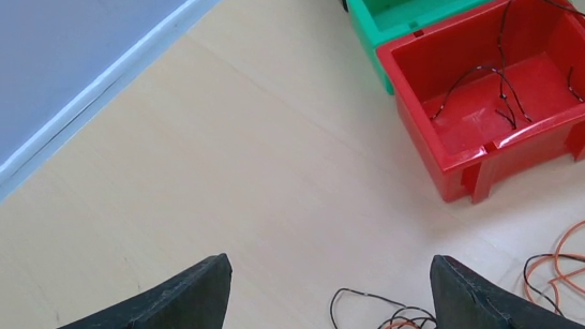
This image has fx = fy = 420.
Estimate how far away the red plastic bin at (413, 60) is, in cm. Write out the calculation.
Actual size ≈ 12.6 cm
Opposite edges: (486, 4), (550, 159)
Size in the image = √((550 − 486)² + (159 − 4)²) = 168 px
Distance from the camera = focal length × actual size ÷ size in the image = 420 × 12.6 ÷ 168 = 31.5 cm
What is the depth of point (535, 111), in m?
0.358
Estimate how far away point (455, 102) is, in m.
0.370
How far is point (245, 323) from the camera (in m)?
0.336
